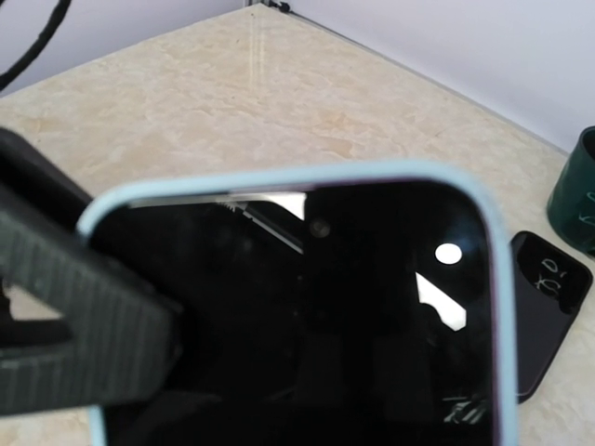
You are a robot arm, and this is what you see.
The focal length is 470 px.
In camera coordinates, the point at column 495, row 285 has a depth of 0.069 m.
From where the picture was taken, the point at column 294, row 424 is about 0.075 m away.
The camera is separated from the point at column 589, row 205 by 0.351 m.
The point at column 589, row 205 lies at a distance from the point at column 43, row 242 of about 0.401 m.
